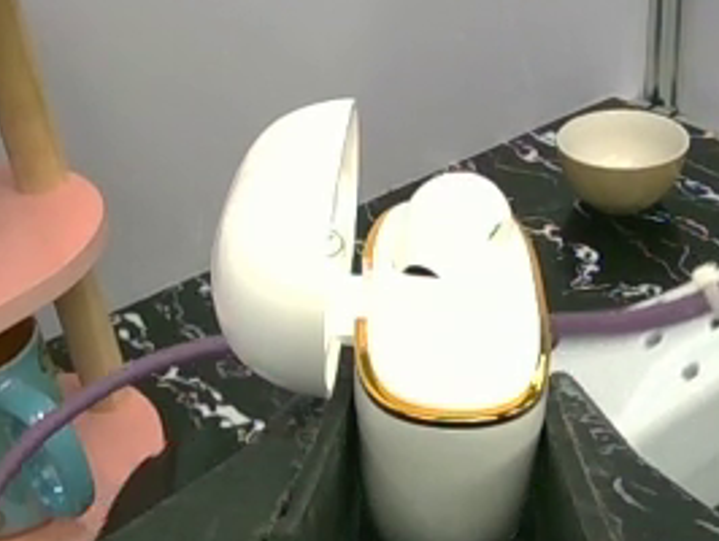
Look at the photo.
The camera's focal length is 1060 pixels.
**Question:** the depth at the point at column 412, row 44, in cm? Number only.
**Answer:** 94.4

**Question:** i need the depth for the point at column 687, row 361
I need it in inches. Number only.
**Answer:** 11.8

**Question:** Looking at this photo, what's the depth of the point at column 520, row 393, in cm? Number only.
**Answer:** 11.5

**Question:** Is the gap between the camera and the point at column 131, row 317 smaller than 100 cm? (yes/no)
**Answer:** Yes

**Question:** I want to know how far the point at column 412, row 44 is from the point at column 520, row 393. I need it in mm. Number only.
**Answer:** 857

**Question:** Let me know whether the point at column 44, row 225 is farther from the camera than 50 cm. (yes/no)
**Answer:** Yes

